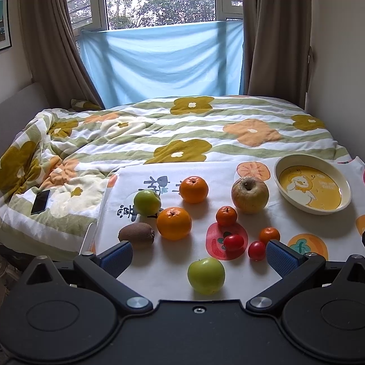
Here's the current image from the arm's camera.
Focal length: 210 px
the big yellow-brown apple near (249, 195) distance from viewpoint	36.7 centimeters.
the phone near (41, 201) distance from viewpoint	70.0 centimeters.
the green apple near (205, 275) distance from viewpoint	27.4 centimeters.
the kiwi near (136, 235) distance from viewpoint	34.1 centimeters.
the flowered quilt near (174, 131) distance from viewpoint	103.9 centimeters.
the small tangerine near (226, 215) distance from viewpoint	37.3 centimeters.
